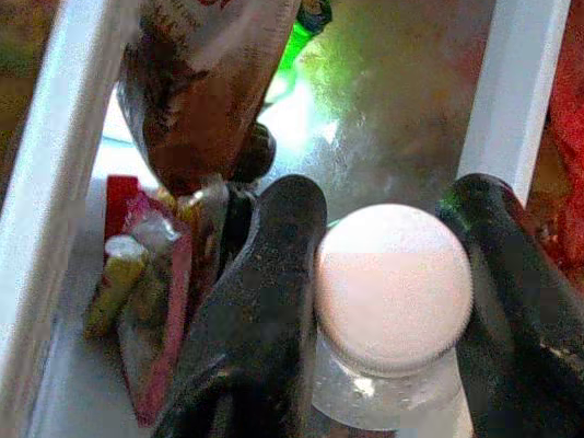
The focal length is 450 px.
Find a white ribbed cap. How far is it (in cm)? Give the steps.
Location: (393, 278)
Edges: (393, 205), (393, 375)
Apparent span = 375 − 205 = 170 px
Physical span ≈ 2.8 cm
Depth = focal length × physical span ÷ apparent span = 450 × 2.8 ÷ 170 = 7.4 cm
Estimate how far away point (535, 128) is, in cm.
18.5
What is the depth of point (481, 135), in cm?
19.4
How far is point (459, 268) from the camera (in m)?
0.075
